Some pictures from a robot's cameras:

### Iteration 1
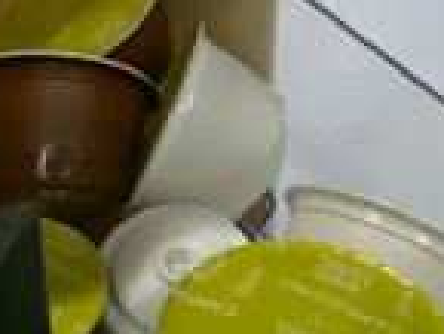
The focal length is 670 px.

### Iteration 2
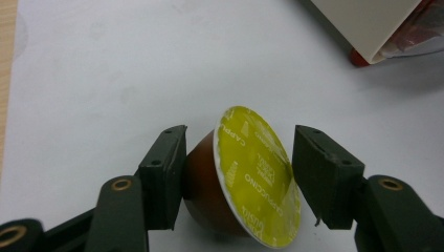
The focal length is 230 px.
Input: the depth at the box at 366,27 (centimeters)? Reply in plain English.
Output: The distance from the camera to the box at 366,27 is 12.9 cm.
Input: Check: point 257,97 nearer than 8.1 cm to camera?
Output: Nope.
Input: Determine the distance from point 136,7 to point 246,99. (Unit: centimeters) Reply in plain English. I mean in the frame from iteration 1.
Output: The straight-line distance between point 136,7 and point 246,99 is 3.8 cm.
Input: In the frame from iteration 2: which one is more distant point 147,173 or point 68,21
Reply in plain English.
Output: Of the pair point 147,173 and point 68,21, the one farther out is point 68,21.
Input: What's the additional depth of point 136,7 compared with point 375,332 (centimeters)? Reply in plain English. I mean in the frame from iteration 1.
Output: The camera's distance to point 136,7 is greater than its distance to point 375,332 by 6.2 cm.
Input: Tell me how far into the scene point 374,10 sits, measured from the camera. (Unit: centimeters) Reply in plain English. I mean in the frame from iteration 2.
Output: From where the picture was taken, point 374,10 is about 12.2 cm away.
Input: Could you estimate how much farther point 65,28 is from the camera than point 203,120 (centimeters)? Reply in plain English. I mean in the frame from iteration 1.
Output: The depth of point 65,28 exceeds that of point 203,120 by 2.3 cm.
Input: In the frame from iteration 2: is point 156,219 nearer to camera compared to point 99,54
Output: Yep.
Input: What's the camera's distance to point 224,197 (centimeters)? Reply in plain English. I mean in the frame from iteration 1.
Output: From the lens, point 224,197 is about 15.6 cm away.
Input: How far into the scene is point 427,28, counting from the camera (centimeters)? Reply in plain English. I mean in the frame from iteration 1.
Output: From where the picture was taken, point 427,28 is about 40.4 cm away.
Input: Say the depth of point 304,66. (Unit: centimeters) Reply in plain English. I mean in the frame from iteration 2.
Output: Point 304,66 lies at roughly 15.7 cm from the camera.
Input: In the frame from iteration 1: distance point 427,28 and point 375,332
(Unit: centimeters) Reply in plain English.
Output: The 3D distance between point 427,28 and point 375,332 comes to 33.3 cm.
